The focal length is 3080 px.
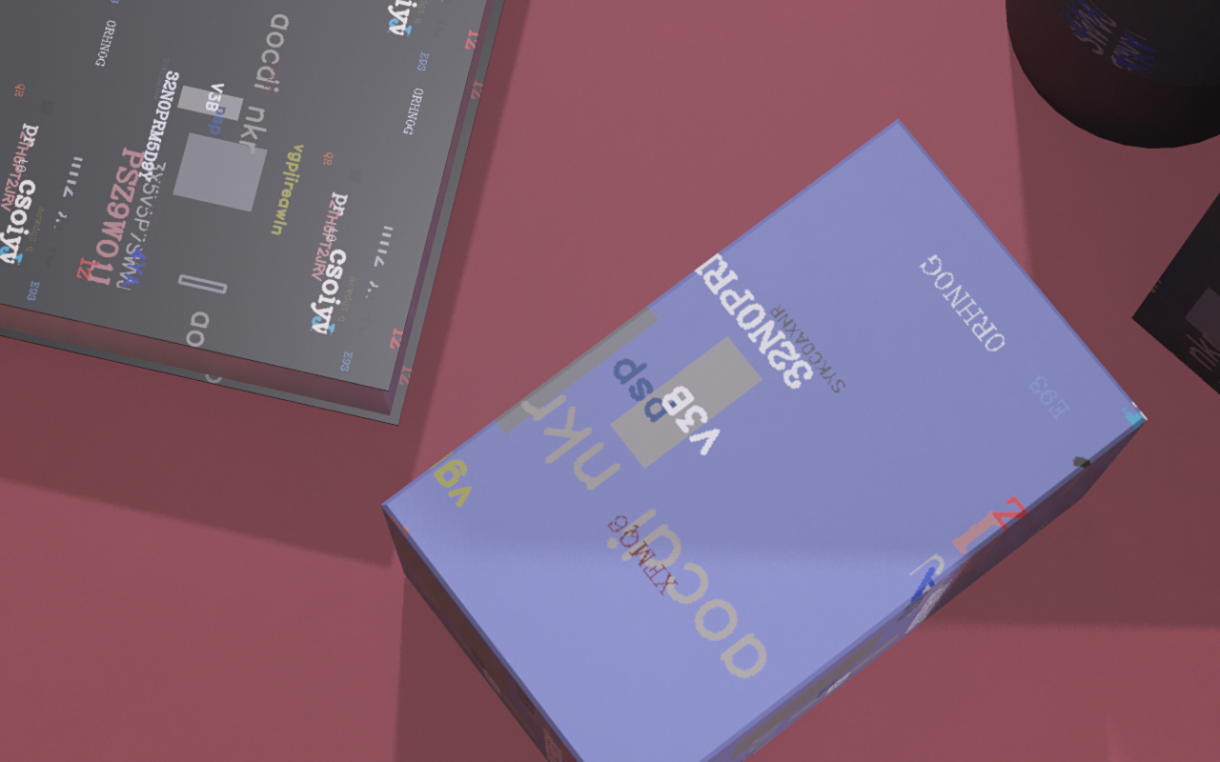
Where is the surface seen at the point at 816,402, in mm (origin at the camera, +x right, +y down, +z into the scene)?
(36, 4, 540)

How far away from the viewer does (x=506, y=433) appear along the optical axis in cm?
53.8

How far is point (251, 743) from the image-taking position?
0.599m

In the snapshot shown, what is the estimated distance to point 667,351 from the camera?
1.778 feet

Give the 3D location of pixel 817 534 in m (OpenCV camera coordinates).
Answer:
(0.036, 0.027, 0.535)

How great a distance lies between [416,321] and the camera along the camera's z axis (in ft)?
2.027

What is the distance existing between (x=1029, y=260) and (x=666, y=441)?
118 mm

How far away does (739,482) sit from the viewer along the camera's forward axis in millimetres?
537

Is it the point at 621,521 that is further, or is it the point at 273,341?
the point at 273,341

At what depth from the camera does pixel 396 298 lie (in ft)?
1.927

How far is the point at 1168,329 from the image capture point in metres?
0.608

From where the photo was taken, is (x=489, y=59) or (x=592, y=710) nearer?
(x=592, y=710)

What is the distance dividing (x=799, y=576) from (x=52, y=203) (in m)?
0.166

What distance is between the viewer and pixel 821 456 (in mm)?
538

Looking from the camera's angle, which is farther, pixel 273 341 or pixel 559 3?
pixel 559 3

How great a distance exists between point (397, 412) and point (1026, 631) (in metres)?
0.131

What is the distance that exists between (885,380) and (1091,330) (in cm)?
9.3

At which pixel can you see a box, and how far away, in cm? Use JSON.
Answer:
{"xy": [763, 473], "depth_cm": 53.7}
